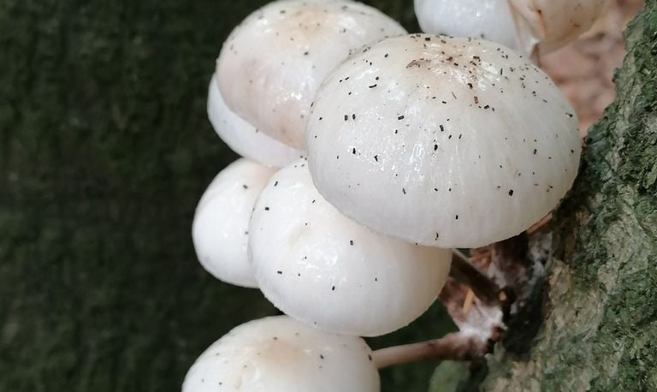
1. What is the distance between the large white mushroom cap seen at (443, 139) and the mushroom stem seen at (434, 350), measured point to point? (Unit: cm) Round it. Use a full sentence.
The estimated distance from the mushroom stem seen at (434, 350) to the large white mushroom cap seen at (443, 139) is 9 centimeters.
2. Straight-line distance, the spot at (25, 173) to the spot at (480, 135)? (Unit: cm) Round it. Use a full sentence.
The vector from the spot at (25, 173) to the spot at (480, 135) has a length of 20 centimeters.
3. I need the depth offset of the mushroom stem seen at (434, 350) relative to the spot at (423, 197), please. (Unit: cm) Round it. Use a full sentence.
From the viewpoint, the mushroom stem seen at (434, 350) is farther than the spot at (423, 197) by approximately 7 centimeters.
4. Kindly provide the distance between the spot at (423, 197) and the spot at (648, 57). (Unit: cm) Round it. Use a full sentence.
Taking depth into account, the spot at (423, 197) and the spot at (648, 57) are 6 centimeters apart.
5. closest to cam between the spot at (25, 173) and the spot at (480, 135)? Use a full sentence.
Between the spot at (25, 173) and the spot at (480, 135), the one more in the foreground is the spot at (480, 135).
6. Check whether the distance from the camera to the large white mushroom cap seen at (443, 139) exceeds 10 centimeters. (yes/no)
Yes
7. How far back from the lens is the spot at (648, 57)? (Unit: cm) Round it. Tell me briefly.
The depth of the spot at (648, 57) is 21 centimeters.
